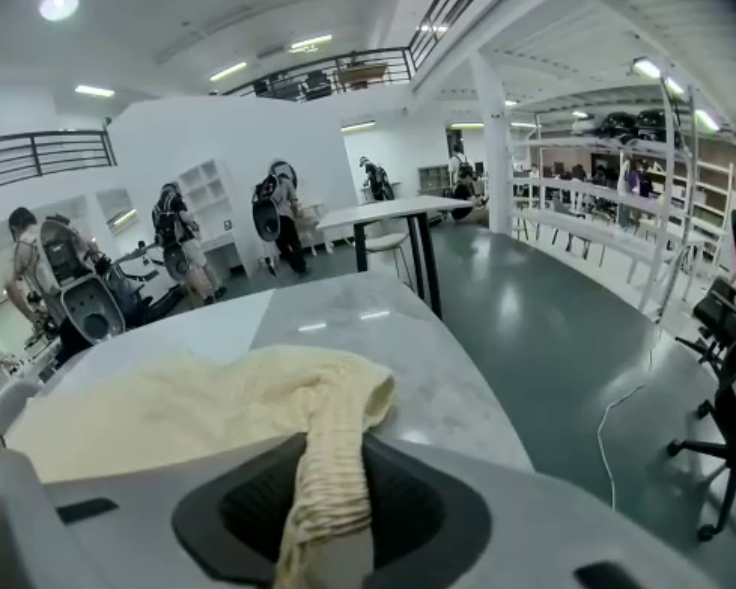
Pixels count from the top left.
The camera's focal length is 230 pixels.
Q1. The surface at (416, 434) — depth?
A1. 0.16 metres

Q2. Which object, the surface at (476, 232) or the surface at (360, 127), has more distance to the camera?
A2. the surface at (360, 127)

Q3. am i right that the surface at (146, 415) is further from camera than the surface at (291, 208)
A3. nope

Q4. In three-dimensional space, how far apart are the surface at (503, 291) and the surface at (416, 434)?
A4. 1.99 metres

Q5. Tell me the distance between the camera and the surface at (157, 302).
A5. 2.54 metres

